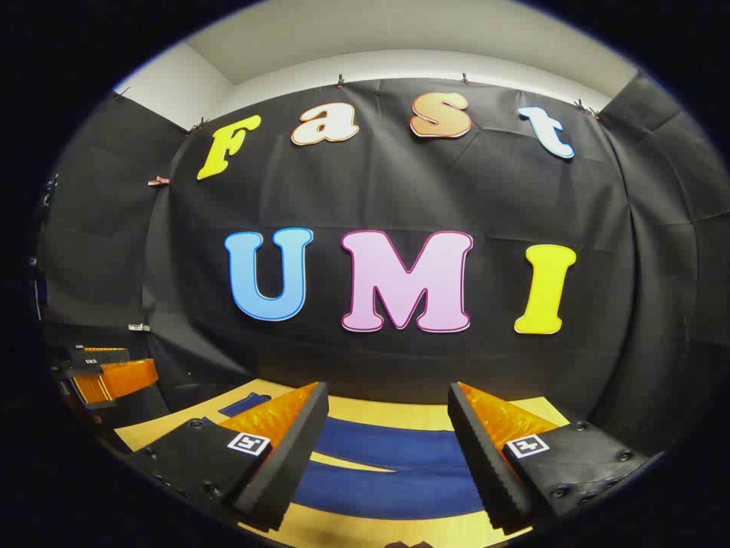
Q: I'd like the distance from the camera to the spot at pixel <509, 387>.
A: I'd estimate 63.2 cm.
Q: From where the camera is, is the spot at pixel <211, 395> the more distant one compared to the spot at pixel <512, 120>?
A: yes
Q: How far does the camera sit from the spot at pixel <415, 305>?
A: The spot at pixel <415, 305> sits about 63.1 cm away.
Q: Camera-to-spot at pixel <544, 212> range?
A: Roughly 54.9 cm from the viewpoint.
